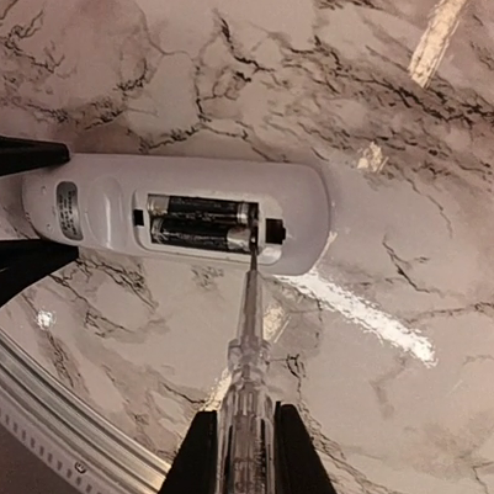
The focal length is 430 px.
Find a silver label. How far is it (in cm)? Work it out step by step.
Position in the image: (65, 190)
Opposite edges: (65, 181), (71, 239)
Size in pixels = √((71 − 65)² + (239 − 181)²) = 58 px
True size ≈ 2.6 cm
Distance = focal length × true size / size in pixels = 430 × 2.6 / 58 = 19.3 cm
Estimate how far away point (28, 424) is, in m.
0.301
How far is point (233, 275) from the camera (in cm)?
19.1
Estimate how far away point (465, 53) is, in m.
0.133
